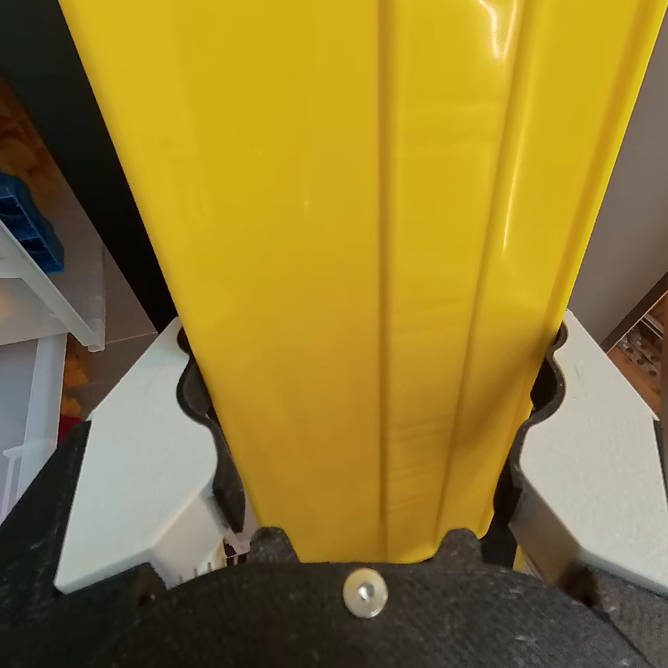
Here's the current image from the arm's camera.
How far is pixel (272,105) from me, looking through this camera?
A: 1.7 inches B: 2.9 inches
B: 2.9 inches
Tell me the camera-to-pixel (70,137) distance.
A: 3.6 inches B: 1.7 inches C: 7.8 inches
C: 7.8 inches
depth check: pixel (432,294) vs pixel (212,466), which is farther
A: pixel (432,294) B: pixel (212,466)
A: pixel (432,294)
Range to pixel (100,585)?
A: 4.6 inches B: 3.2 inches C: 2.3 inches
C: 2.3 inches
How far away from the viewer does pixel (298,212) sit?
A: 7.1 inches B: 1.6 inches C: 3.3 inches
C: 3.3 inches
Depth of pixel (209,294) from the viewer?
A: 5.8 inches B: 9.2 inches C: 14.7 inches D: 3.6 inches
D: 3.6 inches
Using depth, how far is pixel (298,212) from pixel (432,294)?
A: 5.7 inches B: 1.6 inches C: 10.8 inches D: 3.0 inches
B: 1.6 inches
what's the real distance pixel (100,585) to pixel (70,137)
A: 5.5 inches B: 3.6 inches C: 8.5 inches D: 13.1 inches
C: 8.5 inches
